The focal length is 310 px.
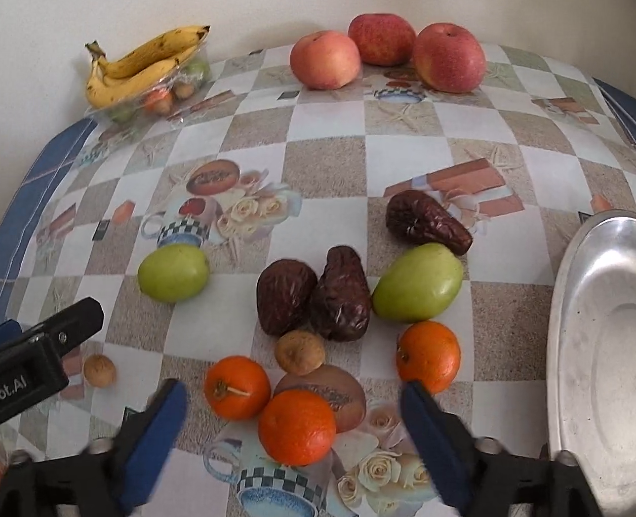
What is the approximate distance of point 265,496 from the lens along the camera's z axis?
5.29 inches

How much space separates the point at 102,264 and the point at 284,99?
0.249 m

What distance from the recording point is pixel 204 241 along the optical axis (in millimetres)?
231

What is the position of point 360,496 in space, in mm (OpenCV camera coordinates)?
(26, 124, 129)

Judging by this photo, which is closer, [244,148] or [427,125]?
[427,125]

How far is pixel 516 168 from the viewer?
20.5cm

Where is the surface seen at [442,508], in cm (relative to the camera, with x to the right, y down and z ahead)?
(7.2, 13.0, 11.7)

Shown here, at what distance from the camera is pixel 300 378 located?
16.8 cm

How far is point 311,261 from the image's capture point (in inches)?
8.05

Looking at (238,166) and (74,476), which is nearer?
(74,476)

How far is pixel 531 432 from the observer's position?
0.127m

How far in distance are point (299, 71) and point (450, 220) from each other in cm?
22.1

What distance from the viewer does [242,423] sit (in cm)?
15.9

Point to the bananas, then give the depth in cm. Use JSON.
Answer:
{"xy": [141, 65], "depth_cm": 31.8}

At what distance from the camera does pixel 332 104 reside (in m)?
0.279

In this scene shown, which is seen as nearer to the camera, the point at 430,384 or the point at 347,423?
the point at 430,384

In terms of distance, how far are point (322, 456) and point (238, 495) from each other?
62mm

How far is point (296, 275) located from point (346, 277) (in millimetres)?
28
